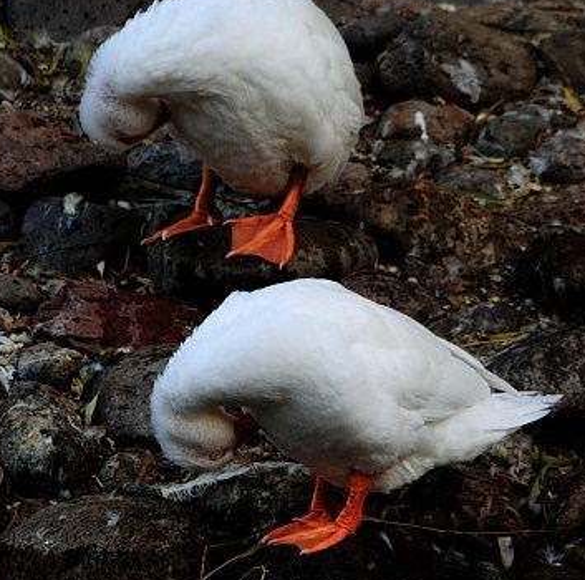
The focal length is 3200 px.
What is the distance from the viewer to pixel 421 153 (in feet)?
46.3

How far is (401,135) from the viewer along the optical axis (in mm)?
14342

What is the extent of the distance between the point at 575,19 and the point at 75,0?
2492mm

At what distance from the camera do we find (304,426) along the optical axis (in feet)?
29.2

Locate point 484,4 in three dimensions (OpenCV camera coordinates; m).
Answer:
(0.96, -1.43, 16.01)

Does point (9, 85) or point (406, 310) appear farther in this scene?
point (9, 85)

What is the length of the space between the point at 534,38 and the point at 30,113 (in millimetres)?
2879

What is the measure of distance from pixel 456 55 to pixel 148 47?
3971mm

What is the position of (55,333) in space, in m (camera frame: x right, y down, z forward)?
(-0.88, 0.16, 11.82)

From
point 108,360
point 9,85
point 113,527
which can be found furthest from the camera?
point 9,85

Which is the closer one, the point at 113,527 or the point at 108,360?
the point at 113,527

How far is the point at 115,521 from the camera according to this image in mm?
9616

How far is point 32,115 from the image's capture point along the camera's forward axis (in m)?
13.6

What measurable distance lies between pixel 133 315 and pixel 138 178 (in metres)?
1.97

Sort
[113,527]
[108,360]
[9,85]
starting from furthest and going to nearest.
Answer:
[9,85] > [108,360] > [113,527]

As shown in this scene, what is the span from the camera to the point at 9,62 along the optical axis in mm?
15347

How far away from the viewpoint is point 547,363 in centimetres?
1096

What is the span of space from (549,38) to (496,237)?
240 cm

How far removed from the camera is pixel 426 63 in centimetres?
1459

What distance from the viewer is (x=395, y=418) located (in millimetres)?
8984

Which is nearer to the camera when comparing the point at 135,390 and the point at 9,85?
the point at 135,390

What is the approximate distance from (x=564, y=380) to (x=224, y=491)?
1.37 m

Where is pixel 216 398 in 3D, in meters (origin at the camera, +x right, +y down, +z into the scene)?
(-0.21, 0.30, 8.74)
